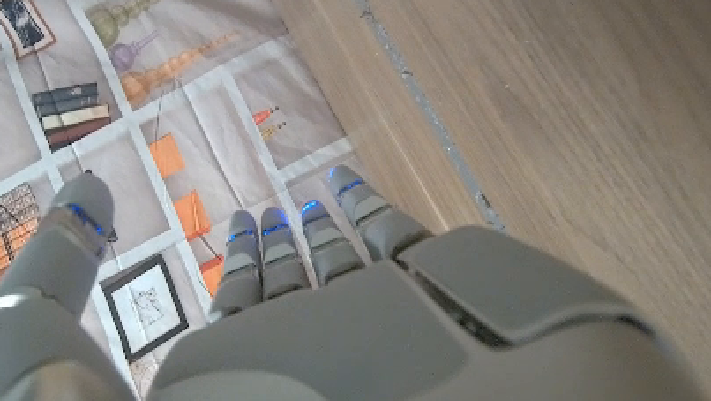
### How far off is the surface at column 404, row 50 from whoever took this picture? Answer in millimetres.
322

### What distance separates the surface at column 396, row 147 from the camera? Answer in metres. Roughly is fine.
0.44

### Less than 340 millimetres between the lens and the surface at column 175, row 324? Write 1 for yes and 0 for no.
0

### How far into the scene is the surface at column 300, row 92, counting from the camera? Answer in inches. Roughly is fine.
23

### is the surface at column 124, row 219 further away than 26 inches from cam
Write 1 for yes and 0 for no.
0

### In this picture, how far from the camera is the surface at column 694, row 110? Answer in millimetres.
169

